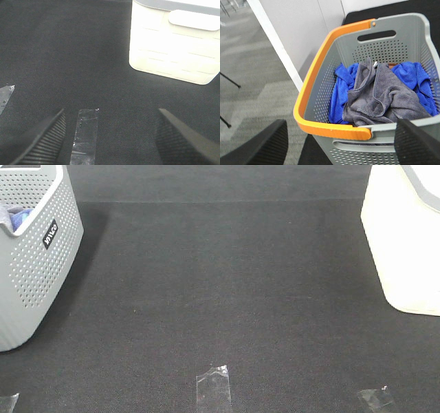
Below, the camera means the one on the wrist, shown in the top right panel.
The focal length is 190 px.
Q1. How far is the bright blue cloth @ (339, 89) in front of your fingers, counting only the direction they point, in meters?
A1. 0.361 m forward.

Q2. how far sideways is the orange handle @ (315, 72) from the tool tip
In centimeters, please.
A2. 5.5 cm left, approximately.

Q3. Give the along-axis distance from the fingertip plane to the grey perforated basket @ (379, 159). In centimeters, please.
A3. Close to 16.0 cm.

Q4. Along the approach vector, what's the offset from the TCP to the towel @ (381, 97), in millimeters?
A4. The towel @ (381, 97): 259 mm.

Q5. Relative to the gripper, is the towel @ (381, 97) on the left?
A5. No

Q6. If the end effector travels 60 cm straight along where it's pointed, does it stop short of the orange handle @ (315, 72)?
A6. No

